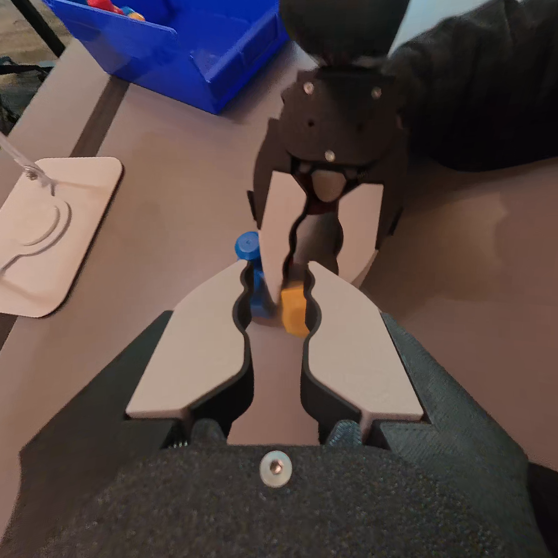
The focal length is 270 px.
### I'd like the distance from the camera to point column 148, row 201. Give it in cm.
I'd estimate 33.6 cm.

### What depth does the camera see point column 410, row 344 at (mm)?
Approximately 81 mm.

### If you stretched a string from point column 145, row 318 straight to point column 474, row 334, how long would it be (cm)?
Looks like 30.1 cm.

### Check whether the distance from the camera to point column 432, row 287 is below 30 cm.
Yes

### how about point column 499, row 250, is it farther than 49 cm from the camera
No

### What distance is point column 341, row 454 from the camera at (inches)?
Looks like 2.0 in.

